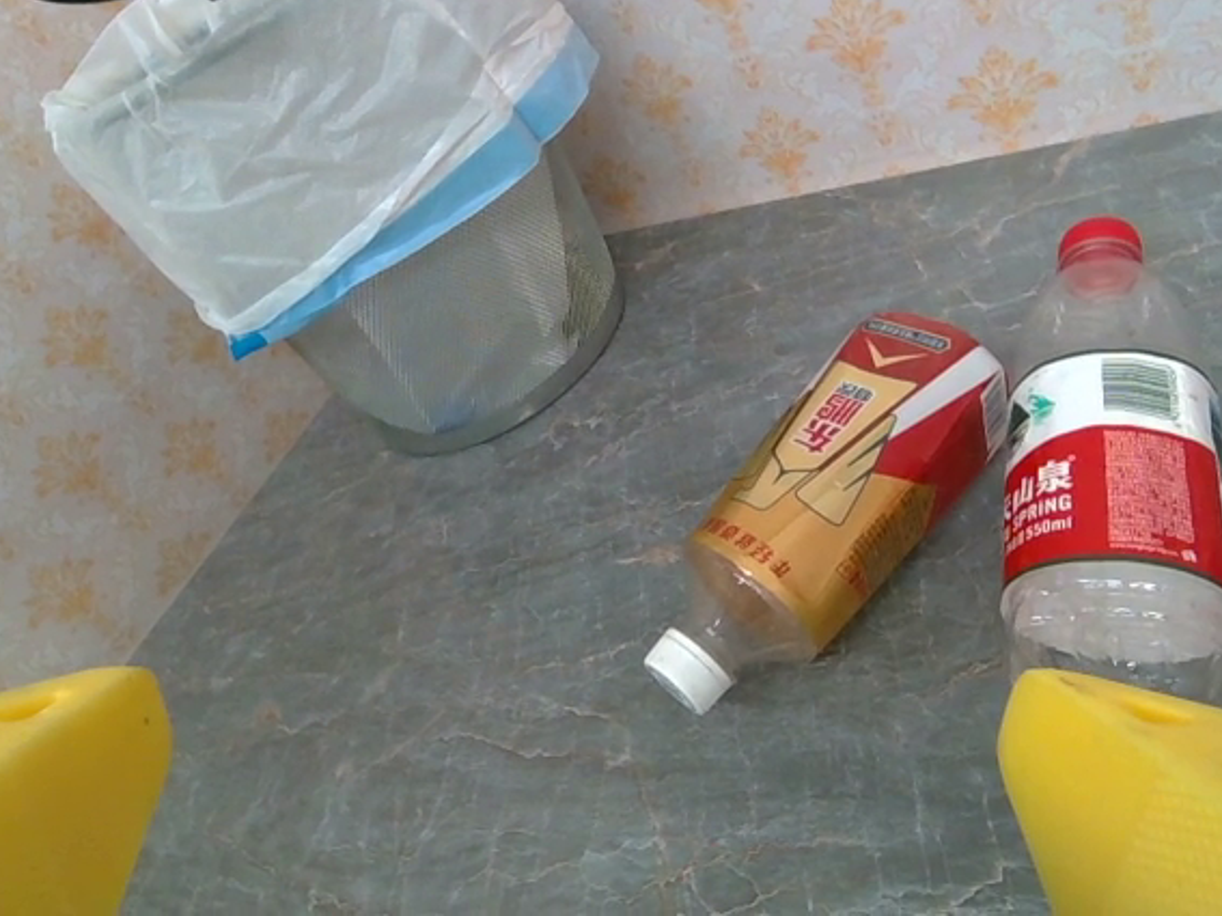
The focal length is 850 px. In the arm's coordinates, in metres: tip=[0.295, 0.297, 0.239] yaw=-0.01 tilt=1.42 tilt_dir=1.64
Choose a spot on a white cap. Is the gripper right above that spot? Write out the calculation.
White cap: at (682, 667)
Going straight down, the gripper lands: below the picture
Error right in the picture ~ -0.051 m
Error up in the picture ~ 0.132 m
Picture right, in the arm's axes = (cos(yaw), sin(yaw)) = (cos(-0.01), sin(-0.01)) = (1.000, -0.010)
Picture up, in the arm's axes = (-sin(yaw), cos(yaw)) = (0.010, 1.000)
Move = error right * picture right + error up * picture up = -0.051 * (1.000, -0.010) + 0.132 * (0.010, 1.000) = (-0.050, 0.133) m
Goal = tip + move = (0.295, 0.297) + (-0.050, 0.133) = (0.245, 0.430) m
Length of the move = sqrt((-0.050)**2 + 0.133**2) = 0.142 m
Lined up (within 0.02 m)? 0.142 >= 0.02, so no
